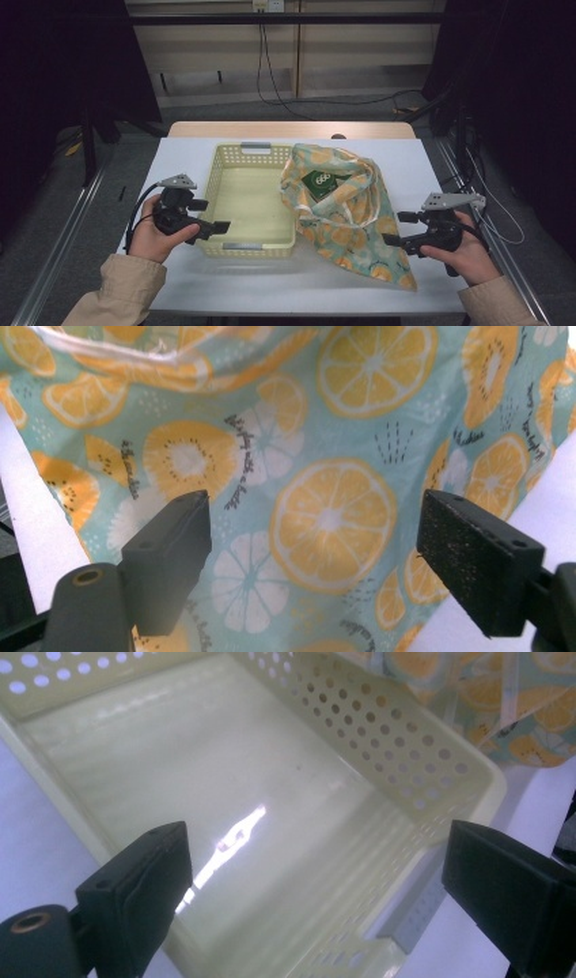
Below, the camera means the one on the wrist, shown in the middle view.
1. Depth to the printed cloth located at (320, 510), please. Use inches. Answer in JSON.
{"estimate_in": 5}
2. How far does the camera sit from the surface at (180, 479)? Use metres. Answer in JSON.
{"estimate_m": 0.16}
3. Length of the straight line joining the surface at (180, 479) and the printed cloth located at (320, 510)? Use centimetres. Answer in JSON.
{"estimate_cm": 8}
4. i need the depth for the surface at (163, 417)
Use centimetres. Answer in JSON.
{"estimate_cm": 15}
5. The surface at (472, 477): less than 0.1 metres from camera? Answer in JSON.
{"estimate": false}
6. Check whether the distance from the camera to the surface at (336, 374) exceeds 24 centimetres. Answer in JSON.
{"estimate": false}
